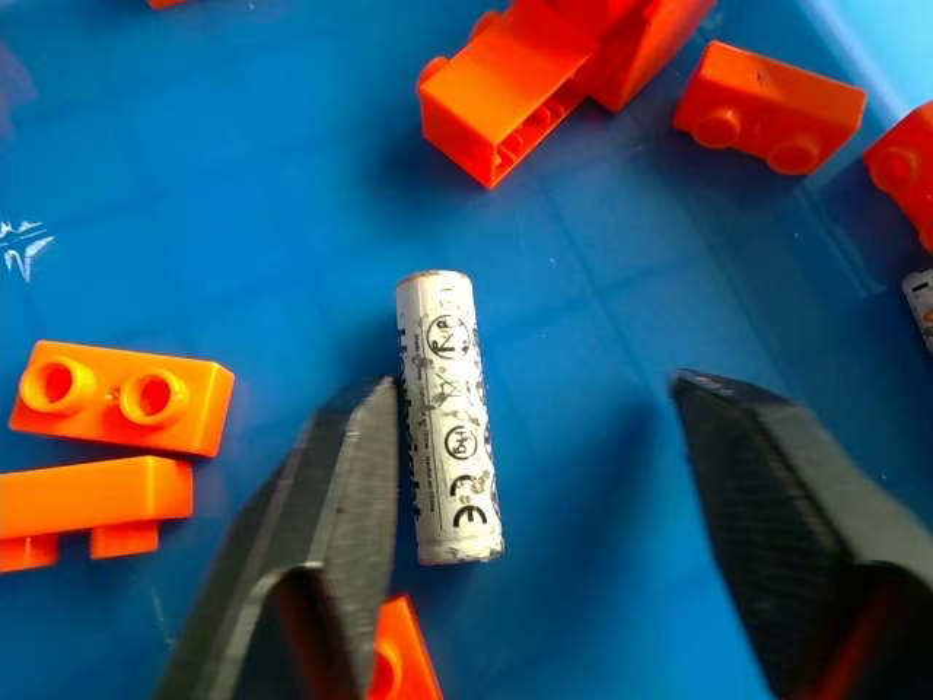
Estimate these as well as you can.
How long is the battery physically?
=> Best guess, 0.049 m.
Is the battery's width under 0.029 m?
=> Yep.
